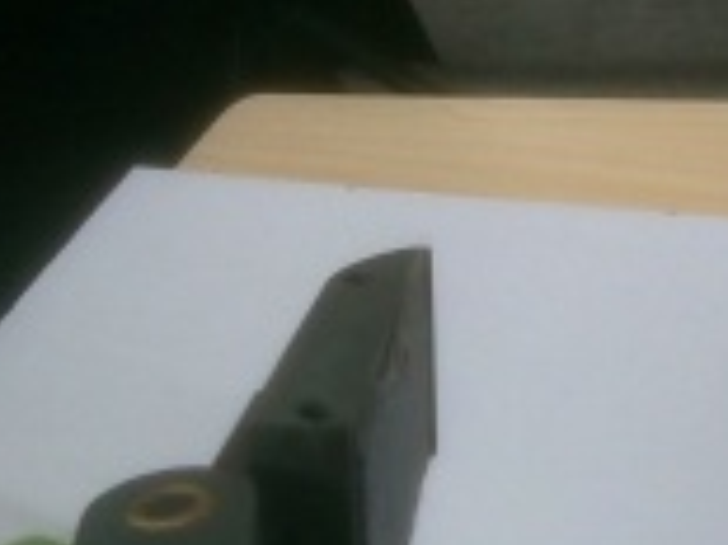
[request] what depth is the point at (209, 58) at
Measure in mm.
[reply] That's 1461 mm.
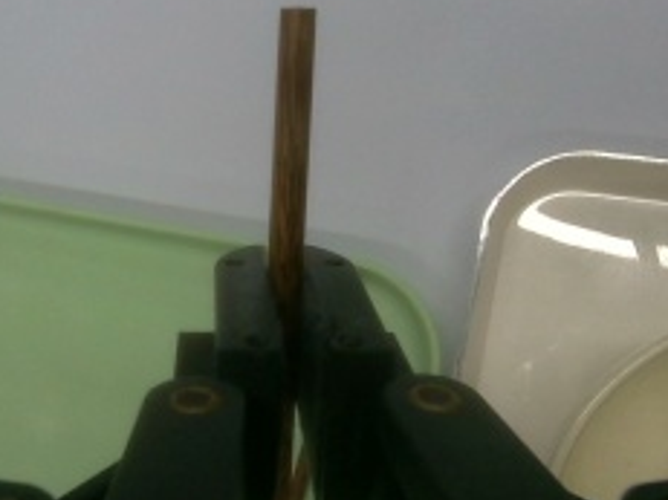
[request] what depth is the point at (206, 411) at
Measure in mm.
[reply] That's 68 mm.
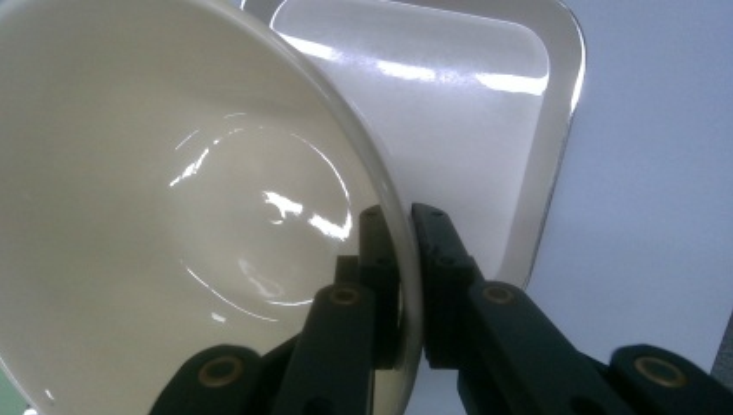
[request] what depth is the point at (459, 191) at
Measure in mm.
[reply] That's 185 mm.
